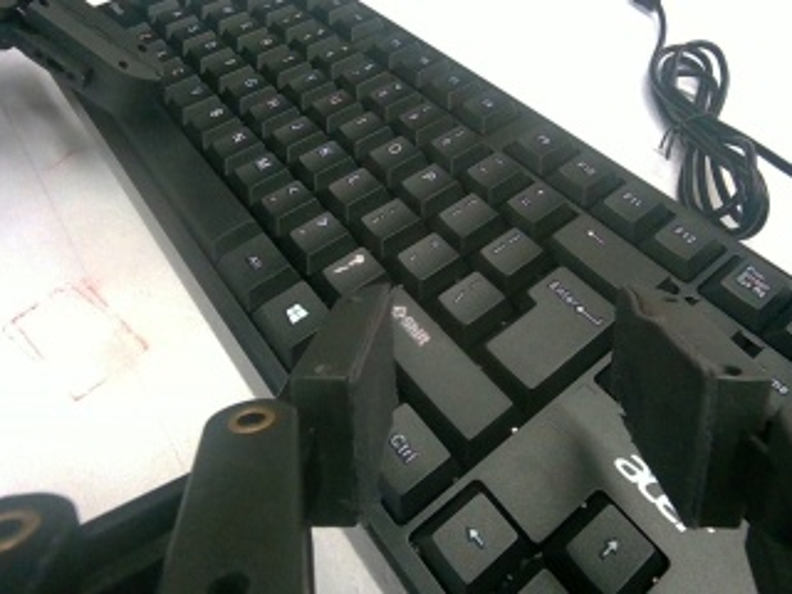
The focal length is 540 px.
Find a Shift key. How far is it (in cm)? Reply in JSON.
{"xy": [456, 397], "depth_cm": 12.7}
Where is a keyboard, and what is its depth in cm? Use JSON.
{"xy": [340, 167], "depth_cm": 17.7}
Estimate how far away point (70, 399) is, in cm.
15.0
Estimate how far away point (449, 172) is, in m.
0.177
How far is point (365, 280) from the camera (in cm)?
14.8
